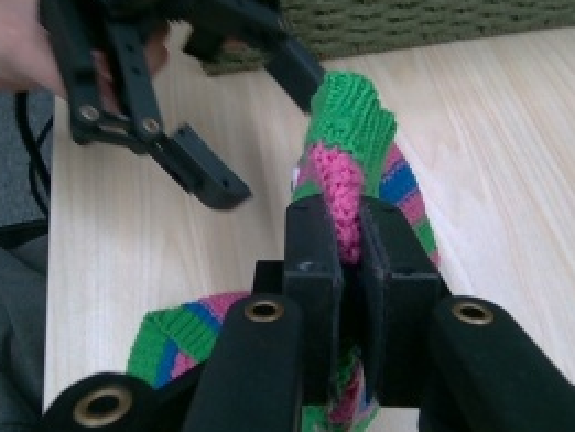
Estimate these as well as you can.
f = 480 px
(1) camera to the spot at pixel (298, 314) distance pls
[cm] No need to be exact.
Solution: about 7 centimeters
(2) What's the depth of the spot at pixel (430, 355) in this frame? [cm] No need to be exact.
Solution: about 7 centimeters
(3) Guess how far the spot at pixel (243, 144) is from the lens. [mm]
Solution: about 312 millimeters
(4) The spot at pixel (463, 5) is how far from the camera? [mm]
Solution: about 326 millimeters
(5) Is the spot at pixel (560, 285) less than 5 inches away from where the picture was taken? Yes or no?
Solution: no
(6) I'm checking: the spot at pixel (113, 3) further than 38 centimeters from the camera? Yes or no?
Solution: no
